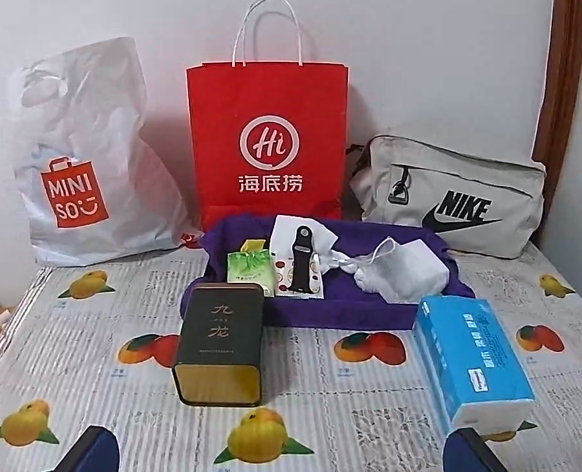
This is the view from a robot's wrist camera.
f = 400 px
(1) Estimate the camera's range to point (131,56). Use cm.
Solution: It's roughly 45.9cm from the lens.
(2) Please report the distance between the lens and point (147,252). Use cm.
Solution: 59.6cm, roughly.
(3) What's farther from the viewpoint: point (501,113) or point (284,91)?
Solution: Point (501,113) lies farther out.
